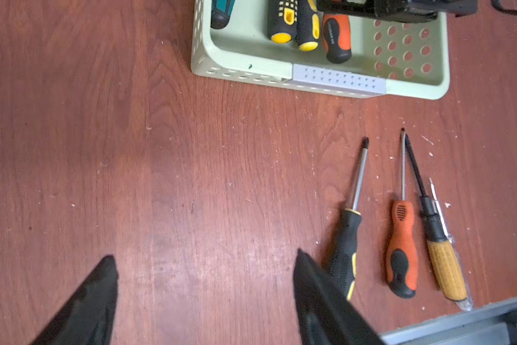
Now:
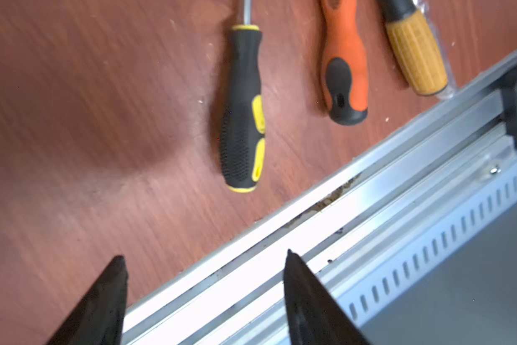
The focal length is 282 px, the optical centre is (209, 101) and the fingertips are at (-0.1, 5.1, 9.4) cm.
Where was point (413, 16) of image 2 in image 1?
[445, 242]
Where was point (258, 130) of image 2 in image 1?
[353, 274]
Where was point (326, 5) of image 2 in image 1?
[395, 215]
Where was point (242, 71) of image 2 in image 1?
[349, 235]
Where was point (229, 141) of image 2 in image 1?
[335, 273]
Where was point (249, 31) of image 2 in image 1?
[355, 214]
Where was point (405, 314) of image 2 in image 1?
out of view
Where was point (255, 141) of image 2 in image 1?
[350, 280]
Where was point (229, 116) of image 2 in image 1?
[337, 258]
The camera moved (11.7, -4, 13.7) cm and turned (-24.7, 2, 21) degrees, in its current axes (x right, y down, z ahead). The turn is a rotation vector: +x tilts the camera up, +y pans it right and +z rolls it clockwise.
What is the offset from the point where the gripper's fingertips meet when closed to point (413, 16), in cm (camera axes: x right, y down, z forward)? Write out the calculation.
In image 1: (445, 242)
Lens distortion: small
With the camera's turn undone = (445, 242) rotated by (24.7, -2, -21) degrees = (429, 29)
Shift in x = 429 - 413 = 16 px
Pixels from centre = 429 - 209 = 220 px
Depth = (focal length * move right - pixels from centre * move ahead) / shift = (282 * 11.7 - 220 * 13.7) / 16 = (3299.4 - 3014) / 16 = 285.4 / 16 = 17.8 cm
Right of the camera: about 12.9 cm
Down from the camera: about -5.0 cm
Offset = (right, down, depth) - fingertips = (12.9, -5.0, 17.8) - (-0.1, 5.1, 9.4) = (13.0, -10.1, 8.4) cm
Between the fingers? no
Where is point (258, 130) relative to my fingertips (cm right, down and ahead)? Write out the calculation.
In image 1: (353, 274)
Lens distortion: small
With the camera's turn undone = (353, 274) rotated by (24.7, -2, -21) degrees = (351, 85)
Shift in x = 351 - 258 = 93 px
Pixels from centre = 351 - 209 = 142 px
Depth = (focal length * move right - pixels from centre * move ahead) / shift = (282 * 11.7 - 142 * 13.7) / 93 = (3299.4 - 1945.4) / 93 = 1354 / 93 = 14.6 cm
Right of the camera = (x - centre x) * depth / focal length = (258 - 209) * 14.6 / 282 = 2.5 cm
Down from the camera = (y - centre y) * depth / focal length = (130 - 101) * 14.6 / 282 = 1.5 cm
Offset = (right, down, depth) - fingertips = (2.5, 1.5, 14.6) - (-0.1, 5.1, 9.4) = (2.6, -3.6, 5.2) cm
Between the fingers? no
